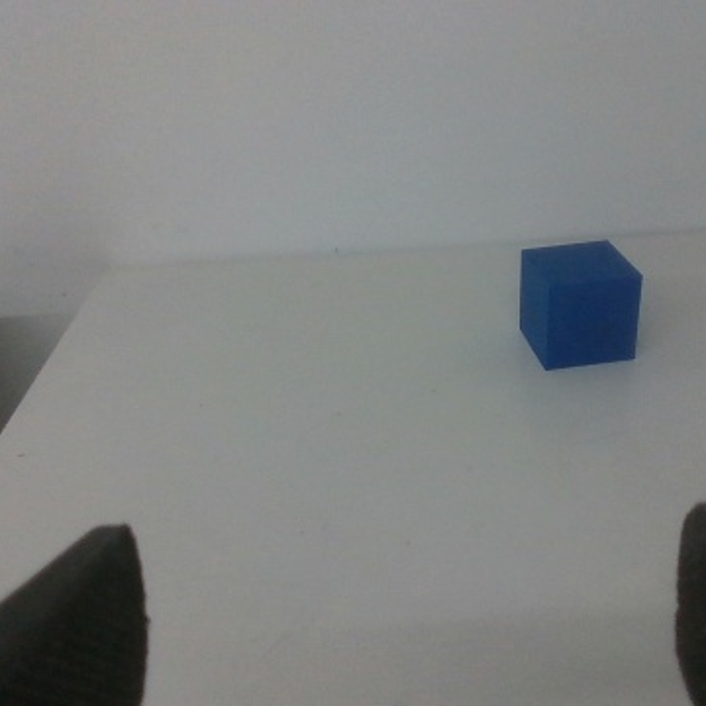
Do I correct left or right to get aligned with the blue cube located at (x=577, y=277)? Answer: Horizontally, the blue cube located at (x=577, y=277) is offset from the gripper to the right.
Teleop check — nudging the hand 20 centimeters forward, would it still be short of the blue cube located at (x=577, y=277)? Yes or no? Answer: Yes.
